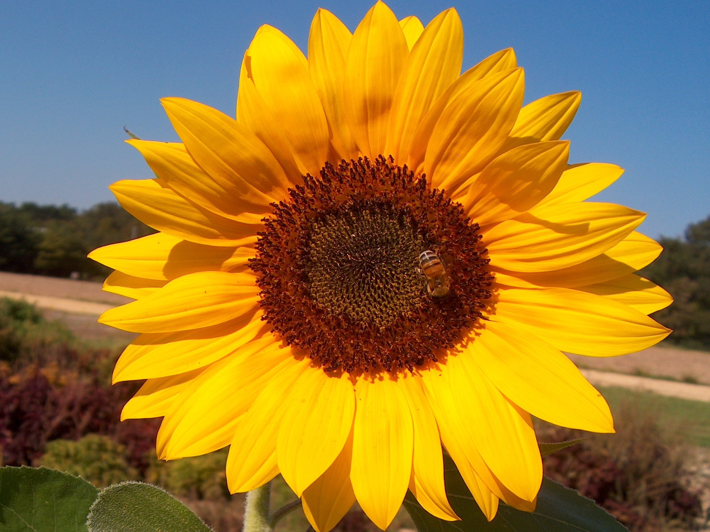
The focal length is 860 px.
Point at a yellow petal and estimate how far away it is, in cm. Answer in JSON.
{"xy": [578, 321], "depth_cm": 21.8}
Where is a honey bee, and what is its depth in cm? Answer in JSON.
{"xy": [434, 274], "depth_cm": 24.4}
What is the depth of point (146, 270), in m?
0.234
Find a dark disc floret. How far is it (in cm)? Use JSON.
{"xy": [369, 269], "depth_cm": 25.9}
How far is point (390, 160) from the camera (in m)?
0.242
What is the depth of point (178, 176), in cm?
23.0
